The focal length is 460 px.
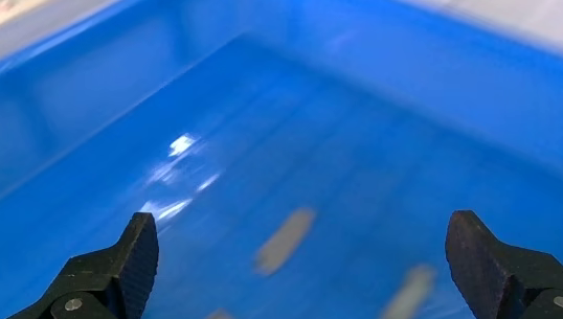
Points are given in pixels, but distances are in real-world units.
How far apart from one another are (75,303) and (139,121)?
216 millimetres

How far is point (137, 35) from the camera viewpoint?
0.294 meters

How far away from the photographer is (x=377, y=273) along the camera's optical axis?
0.235 m

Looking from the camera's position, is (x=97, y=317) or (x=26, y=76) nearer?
(x=97, y=317)

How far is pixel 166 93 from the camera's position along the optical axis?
1.069ft

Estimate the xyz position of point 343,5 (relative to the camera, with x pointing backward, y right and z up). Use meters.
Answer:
(-0.316, 0.041, 0.103)

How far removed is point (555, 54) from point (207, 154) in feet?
0.678

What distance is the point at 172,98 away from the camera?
1.057 feet

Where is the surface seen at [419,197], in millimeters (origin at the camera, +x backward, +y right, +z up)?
(-270, 81, -23)

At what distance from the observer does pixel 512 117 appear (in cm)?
29.0

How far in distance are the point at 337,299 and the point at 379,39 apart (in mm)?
179

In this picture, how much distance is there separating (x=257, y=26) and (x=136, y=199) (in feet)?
0.572

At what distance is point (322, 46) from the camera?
342mm

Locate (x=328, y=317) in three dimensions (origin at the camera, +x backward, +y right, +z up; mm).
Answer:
(-218, 23, -77)

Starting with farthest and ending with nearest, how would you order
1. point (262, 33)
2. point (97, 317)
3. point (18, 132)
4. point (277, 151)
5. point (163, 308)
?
point (262, 33), point (277, 151), point (18, 132), point (163, 308), point (97, 317)

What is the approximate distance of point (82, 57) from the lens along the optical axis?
26.8 cm

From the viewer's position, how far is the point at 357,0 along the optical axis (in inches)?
12.12

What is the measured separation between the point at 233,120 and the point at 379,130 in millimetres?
98

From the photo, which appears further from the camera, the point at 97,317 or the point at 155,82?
the point at 155,82

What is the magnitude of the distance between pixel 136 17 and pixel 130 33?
1.1 centimetres

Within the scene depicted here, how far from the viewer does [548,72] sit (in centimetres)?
26.4

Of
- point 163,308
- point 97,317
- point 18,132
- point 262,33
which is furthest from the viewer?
point 262,33
